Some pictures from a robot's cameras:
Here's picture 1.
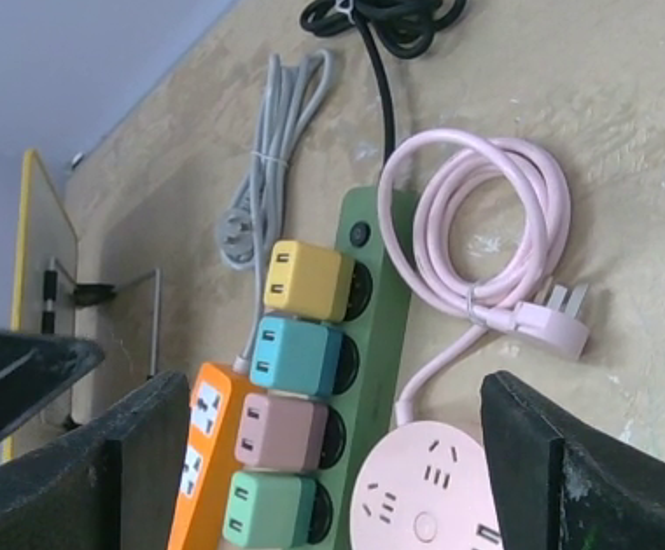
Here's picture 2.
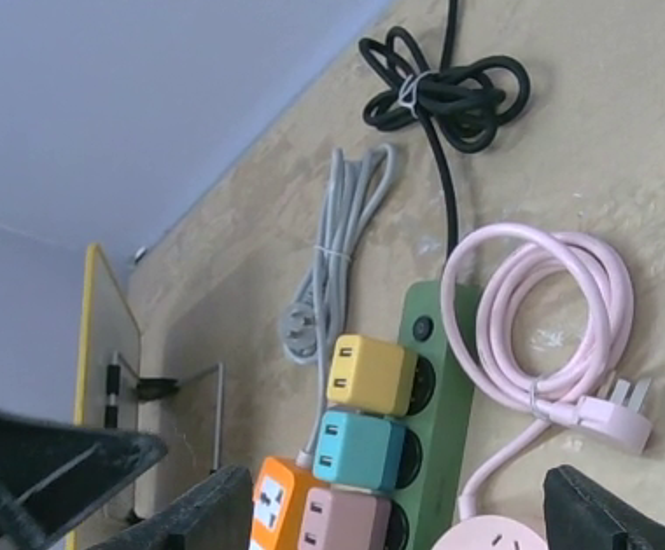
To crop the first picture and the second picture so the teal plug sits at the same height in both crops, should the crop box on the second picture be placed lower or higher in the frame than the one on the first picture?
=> lower
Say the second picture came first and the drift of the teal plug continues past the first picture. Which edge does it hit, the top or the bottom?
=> the top
